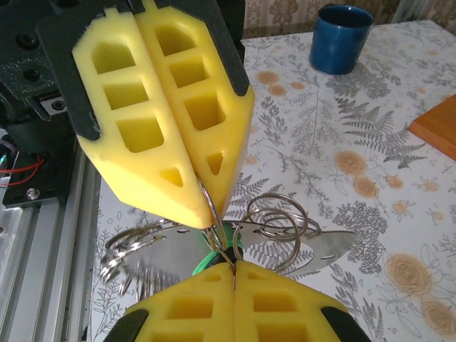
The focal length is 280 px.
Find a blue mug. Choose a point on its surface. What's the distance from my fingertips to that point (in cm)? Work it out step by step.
Where the fingertips would meet: at (233, 276), depth ≈ 9.3 cm
Blue mug: at (340, 28), depth ≈ 42.2 cm
Ahead = object depth - fingertip depth = 42.2 - 9.3 = 32.9 cm
Right of the fingertips ≈ 16.9 cm
Down from the fingertips ≈ -25.3 cm
Straight-line distance = √(ahead² + right² + down²) = √(32.9² + 16.9² + (-25.3)²) = 44.8 cm
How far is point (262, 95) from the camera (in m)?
0.458
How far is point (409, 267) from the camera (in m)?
0.279
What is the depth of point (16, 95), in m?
0.104
